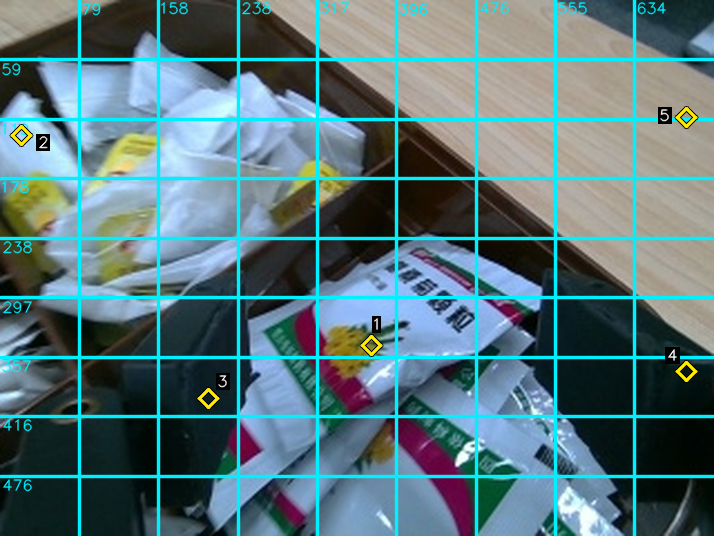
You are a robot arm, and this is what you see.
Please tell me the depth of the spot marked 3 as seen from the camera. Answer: 73 millimetres, roughly.
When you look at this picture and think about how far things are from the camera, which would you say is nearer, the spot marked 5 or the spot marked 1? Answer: Looks like the spot marked 1.
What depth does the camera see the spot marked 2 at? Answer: Its depth is about 177 millimetres.
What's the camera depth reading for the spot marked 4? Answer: The depth is 66 millimetres.
